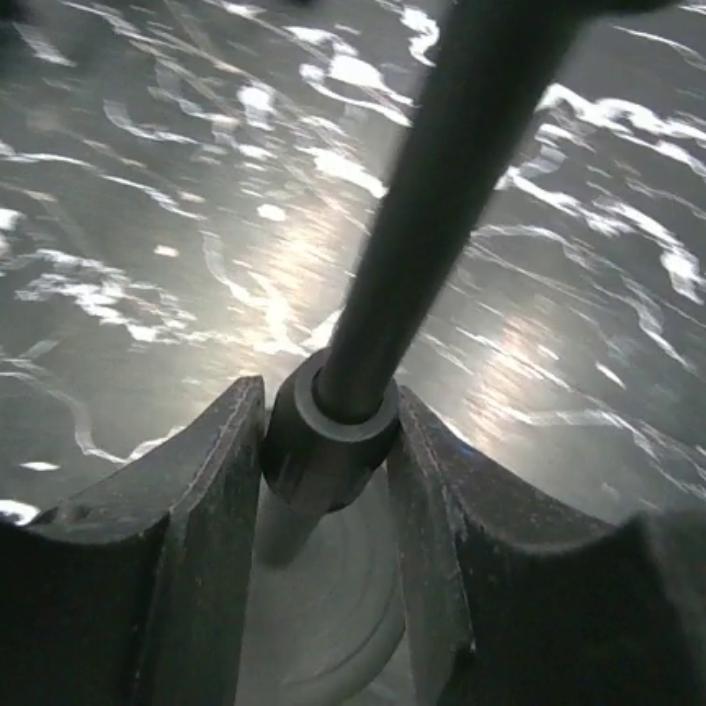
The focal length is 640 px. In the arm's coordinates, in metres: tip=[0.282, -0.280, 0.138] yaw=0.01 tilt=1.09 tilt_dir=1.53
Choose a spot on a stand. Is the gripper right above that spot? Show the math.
Stand: at (451, 183)
Where the gripper would land: (324, 397)
Error right in the image ≈ 0.005 m
Error up in the image ≈ 0.014 m
Image right, in the arm's axes = (cos(yaw), sin(yaw)) = (cos(0.01), sin(0.01)) = (1.000, 0.010)
Image up, in the arm's axes = (-sin(yaw), cos(yaw)) = (-0.010, 1.000)
Move = error right × image right + error up × image up = 0.005 × (1.000, 0.010) + 0.014 × (-0.010, 1.000) = (0.005, 0.014) m
Target = tip + move = (0.282, -0.280) + (0.005, 0.014) = (0.287, -0.266) m
Distance to move = √(0.005² + 0.014²) = 0.015 m
Lined up (within 0.02 m)? 0.015 < 0.02, so yes
